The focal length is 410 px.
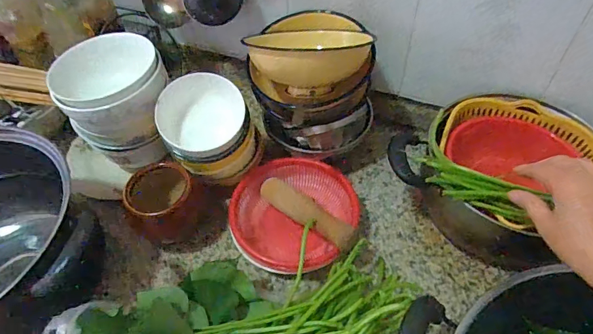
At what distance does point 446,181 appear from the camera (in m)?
0.483

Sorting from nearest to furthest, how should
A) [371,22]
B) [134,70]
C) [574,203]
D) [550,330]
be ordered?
[574,203] → [550,330] → [134,70] → [371,22]

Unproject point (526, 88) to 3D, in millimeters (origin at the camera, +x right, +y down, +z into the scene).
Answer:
(344, -117, 616)

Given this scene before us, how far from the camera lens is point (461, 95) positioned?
25.85 inches

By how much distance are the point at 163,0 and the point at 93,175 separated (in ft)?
1.059

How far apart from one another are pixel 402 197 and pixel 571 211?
299 millimetres

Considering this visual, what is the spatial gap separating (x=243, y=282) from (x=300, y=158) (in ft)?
0.698

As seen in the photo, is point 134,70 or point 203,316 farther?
point 134,70

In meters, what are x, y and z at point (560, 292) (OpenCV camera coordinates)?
(0.296, 0.140, 0.462)

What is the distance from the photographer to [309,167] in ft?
2.045

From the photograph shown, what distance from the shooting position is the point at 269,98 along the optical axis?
1.900 ft

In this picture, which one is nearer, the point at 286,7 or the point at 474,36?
the point at 474,36

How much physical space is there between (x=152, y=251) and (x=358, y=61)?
0.396m

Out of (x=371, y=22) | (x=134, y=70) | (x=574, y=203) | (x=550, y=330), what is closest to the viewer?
(x=574, y=203)

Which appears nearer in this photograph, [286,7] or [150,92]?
[150,92]

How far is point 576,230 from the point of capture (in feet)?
1.164

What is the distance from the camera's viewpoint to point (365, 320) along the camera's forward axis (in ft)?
1.391

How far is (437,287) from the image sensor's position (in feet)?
1.816

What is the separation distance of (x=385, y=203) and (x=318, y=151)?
133mm

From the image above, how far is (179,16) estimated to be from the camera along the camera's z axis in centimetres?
72.0

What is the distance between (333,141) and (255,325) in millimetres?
284

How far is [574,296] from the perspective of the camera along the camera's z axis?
0.453 meters

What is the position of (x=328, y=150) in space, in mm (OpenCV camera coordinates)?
(48, -24, 622)
